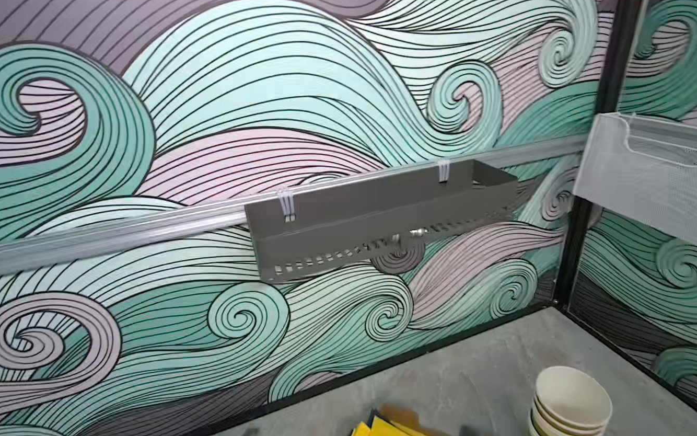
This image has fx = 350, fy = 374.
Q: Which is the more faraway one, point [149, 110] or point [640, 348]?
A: point [640, 348]
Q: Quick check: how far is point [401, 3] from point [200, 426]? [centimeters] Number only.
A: 76.8
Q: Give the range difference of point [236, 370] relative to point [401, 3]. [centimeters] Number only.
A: 12.3
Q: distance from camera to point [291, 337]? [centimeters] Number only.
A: 67.7
